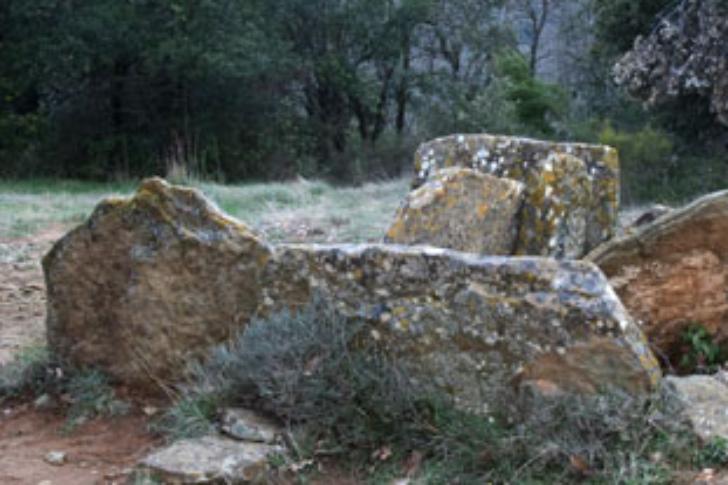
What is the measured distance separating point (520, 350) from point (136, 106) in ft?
74.3

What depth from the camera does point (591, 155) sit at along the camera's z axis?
6.72 meters

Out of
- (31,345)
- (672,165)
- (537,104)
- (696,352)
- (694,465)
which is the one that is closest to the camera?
(694,465)

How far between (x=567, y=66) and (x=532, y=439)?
3300 cm

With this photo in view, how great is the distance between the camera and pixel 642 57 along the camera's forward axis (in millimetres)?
20575

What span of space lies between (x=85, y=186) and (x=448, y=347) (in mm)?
17321

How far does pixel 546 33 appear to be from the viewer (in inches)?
1606

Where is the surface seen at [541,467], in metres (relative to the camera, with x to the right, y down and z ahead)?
(0.67, 0.84, 4.44)

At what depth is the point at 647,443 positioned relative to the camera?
447 cm

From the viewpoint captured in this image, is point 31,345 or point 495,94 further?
point 495,94

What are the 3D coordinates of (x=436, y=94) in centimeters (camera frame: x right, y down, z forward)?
(184, -374, 3004)

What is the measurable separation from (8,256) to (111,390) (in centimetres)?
468

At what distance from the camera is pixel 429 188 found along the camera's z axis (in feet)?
20.3

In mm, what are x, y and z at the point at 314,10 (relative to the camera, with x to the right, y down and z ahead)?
(-1164, -5581, 28803)

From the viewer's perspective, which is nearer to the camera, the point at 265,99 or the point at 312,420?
the point at 312,420

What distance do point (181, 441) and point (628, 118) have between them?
79.8ft

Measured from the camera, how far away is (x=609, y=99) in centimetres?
2962

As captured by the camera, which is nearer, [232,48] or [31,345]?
[31,345]

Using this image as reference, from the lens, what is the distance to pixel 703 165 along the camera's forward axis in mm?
20828

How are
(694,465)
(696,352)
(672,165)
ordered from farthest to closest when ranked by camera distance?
1. (672,165)
2. (696,352)
3. (694,465)

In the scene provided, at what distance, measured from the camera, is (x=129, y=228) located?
595 cm

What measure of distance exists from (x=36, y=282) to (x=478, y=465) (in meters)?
5.44

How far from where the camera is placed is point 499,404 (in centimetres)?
475
